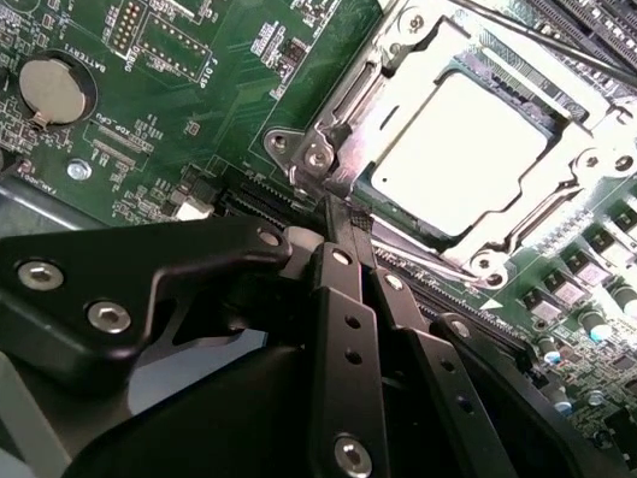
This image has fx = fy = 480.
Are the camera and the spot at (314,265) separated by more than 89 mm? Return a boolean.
True
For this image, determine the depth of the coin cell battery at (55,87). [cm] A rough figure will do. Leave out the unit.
14
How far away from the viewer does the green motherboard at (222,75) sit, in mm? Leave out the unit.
144
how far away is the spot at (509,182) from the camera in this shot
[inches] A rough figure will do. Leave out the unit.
6
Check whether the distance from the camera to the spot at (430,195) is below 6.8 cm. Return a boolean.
False
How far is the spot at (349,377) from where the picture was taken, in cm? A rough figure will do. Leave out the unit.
8
